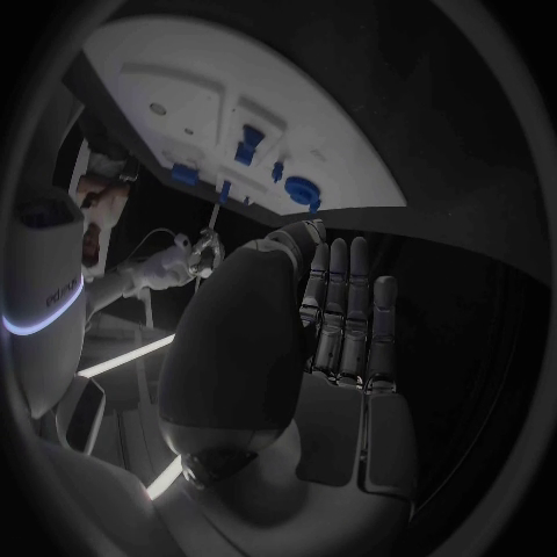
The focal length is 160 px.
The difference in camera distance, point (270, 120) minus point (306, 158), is -53 millimetres.
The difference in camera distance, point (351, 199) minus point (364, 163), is 90 millimetres.
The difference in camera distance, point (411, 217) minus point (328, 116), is 80 millimetres.
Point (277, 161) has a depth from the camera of 206 millimetres.
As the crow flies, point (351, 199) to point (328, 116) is 143 millimetres.
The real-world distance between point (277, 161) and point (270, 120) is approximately 84 millimetres.
